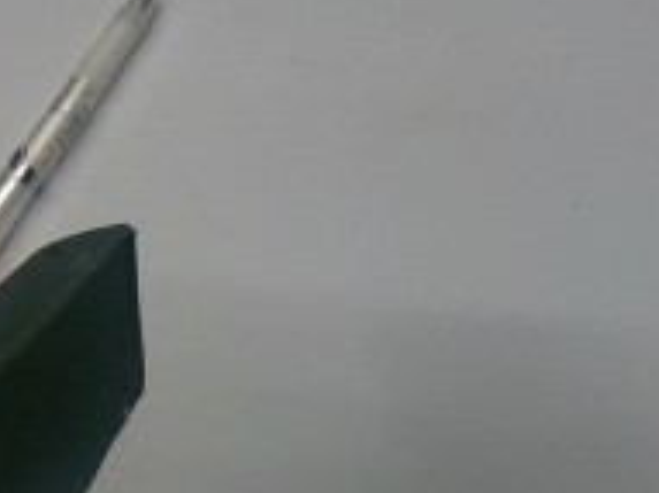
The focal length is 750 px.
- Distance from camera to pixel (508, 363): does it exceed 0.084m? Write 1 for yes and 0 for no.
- 1
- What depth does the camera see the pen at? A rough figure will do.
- The camera is 0.23m from the pen.
